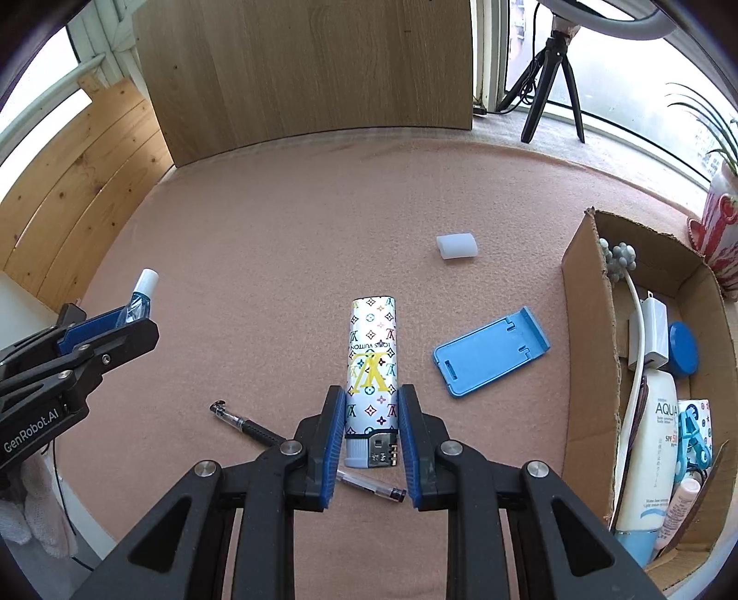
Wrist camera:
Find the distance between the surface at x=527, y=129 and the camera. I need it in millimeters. 288
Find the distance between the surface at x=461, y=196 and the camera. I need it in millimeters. 253
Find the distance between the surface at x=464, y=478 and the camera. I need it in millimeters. 63
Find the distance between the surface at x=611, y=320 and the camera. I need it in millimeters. 113
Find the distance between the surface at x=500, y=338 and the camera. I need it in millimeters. 180
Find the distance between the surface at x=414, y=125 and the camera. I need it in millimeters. 336
